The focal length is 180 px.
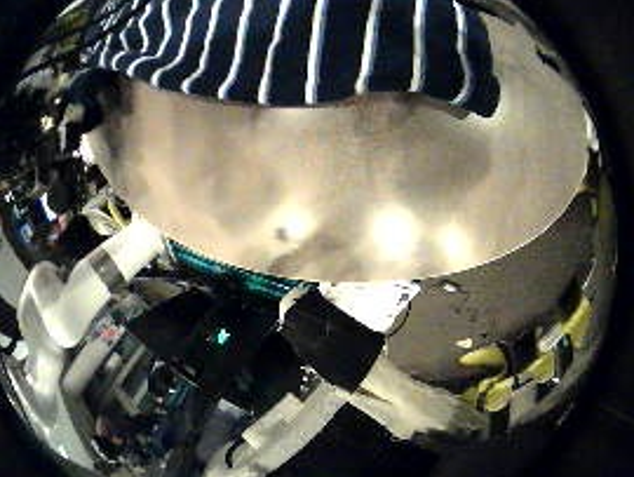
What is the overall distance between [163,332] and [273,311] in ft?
0.76

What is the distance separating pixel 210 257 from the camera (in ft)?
0.66

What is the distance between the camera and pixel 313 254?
165 mm

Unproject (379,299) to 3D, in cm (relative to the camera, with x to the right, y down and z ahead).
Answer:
(9.4, 9.0, 25.2)

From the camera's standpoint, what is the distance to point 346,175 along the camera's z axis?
0.12 meters

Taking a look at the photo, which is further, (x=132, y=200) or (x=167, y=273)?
(x=167, y=273)

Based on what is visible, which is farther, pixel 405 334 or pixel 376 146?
pixel 405 334

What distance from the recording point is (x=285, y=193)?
136 millimetres

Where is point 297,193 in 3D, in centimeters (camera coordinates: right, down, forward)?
(-1.5, -3.5, 13.4)

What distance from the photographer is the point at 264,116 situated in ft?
0.34

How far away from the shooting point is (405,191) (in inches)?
4.62

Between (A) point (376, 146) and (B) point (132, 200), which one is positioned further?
(B) point (132, 200)

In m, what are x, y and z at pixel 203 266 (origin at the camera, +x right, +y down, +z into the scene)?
(-0.240, 0.061, 0.326)

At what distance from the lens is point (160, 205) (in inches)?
6.72

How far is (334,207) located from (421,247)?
0.260 ft

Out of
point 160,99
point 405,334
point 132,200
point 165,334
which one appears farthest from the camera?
point 405,334

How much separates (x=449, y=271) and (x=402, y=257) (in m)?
0.05

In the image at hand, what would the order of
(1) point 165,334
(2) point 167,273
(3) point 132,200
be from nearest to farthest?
(3) point 132,200
(1) point 165,334
(2) point 167,273

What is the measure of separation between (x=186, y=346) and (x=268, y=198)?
10.16 inches

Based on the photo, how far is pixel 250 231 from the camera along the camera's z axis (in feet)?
0.54

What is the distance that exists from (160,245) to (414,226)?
0.44 meters

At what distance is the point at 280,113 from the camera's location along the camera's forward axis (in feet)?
0.34

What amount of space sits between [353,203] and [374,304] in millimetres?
186
